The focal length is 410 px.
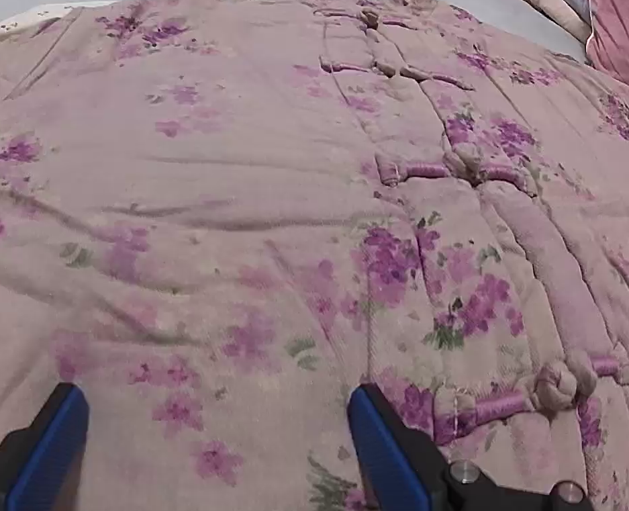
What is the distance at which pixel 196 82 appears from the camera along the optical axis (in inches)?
8.25

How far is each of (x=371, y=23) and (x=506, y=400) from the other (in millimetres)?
320

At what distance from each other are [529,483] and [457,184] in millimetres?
125

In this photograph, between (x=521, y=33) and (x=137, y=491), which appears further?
(x=521, y=33)

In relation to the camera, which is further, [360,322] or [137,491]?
[360,322]

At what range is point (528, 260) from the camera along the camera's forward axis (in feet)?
0.525

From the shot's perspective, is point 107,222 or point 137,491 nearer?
point 137,491

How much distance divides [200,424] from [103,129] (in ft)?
0.469

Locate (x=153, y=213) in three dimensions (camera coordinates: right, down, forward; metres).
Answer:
(-0.056, -0.015, 0.136)

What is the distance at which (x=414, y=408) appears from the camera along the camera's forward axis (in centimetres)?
11.1

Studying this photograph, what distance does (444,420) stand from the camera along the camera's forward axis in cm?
11.0

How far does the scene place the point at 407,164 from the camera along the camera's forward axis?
0.185 meters

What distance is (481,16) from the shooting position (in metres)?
0.517

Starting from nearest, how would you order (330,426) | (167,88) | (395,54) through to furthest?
(330,426), (167,88), (395,54)

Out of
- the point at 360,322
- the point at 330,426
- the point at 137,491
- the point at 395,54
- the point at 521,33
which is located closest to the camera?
the point at 137,491

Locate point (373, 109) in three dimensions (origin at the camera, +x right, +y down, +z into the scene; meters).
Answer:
(0.035, -0.079, 0.217)

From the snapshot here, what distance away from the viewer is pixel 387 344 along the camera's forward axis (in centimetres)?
12.3

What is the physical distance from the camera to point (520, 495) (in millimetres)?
72

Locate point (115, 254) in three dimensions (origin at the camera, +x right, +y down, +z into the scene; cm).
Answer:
(-6.4, -0.1, 12.2)

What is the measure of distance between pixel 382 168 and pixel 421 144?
3.6 centimetres

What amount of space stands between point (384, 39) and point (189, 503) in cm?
32.9

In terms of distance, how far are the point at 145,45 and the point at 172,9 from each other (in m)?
0.076

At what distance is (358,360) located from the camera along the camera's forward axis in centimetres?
11.7
